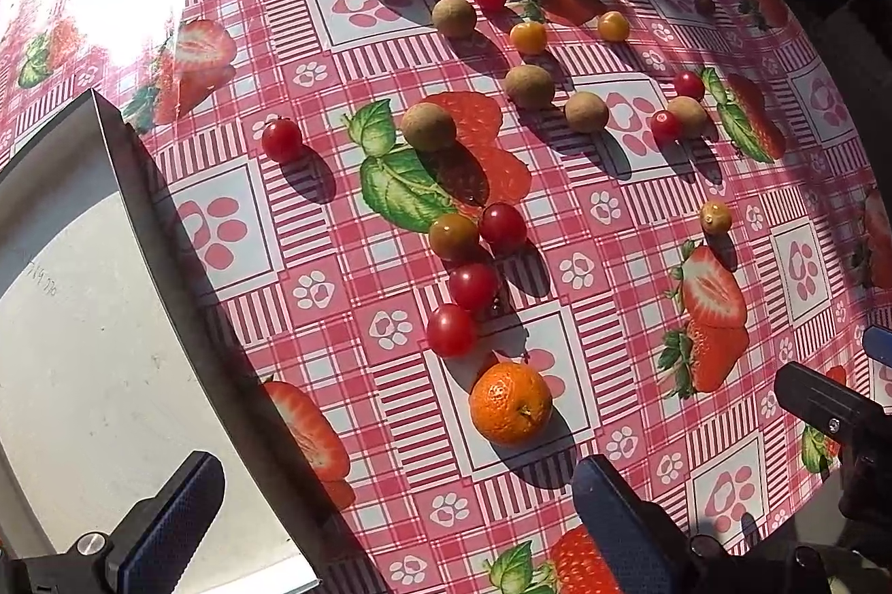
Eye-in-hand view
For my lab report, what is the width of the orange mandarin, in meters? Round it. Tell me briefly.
Looks like 0.04 m.
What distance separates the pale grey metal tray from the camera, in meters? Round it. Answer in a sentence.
The depth is 0.19 m.
